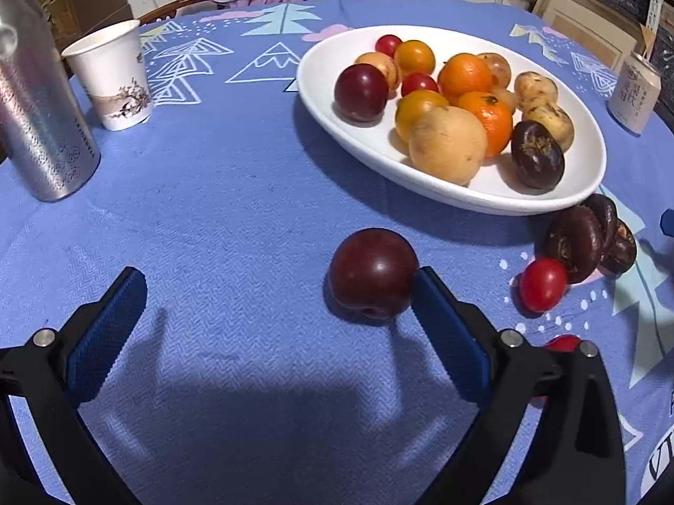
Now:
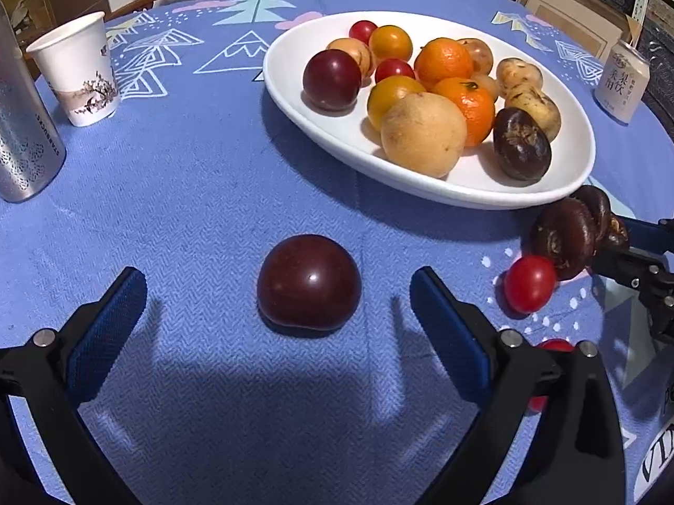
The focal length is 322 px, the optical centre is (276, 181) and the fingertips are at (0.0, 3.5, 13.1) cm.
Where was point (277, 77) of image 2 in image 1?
[310, 88]
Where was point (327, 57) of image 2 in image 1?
[357, 71]
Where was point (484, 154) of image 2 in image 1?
[502, 164]
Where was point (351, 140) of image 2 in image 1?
[382, 149]
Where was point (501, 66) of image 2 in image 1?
[518, 80]
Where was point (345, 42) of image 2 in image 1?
[373, 56]
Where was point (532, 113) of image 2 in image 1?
[547, 126]
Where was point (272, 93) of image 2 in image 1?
[307, 103]
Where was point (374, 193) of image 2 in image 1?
[401, 199]
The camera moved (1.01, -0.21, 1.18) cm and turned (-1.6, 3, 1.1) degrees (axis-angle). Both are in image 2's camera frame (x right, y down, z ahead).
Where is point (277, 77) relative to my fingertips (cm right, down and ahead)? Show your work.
Same point in image 1: (310, 88)
Lens distortion: too large to triangulate
Depth by eye ≈ 20.2 cm
Right of the camera ≈ 0.0 cm
Down from the camera ≈ -6.8 cm
From the fingertips = (right, down, depth) - fingertips = (0.0, -6.8, 20.2) - (0.0, 3.5, 13.1) = (0.0, -10.3, 7.1) cm
If I closed now, would that point be between the fingertips? no
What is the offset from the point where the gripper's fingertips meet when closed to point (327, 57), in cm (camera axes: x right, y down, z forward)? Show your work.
Same point in image 1: (357, 71)
Lens distortion: too large to triangulate
Depth by eye ≈ 18.9 cm
Right of the camera ≈ 3.2 cm
Down from the camera ≈ -7.7 cm
From the fingertips = (right, down, depth) - fingertips = (3.2, -7.7, 18.9) - (0.0, 3.5, 13.1) = (3.2, -11.2, 5.8) cm
If I closed now, would that point be between the fingertips? no
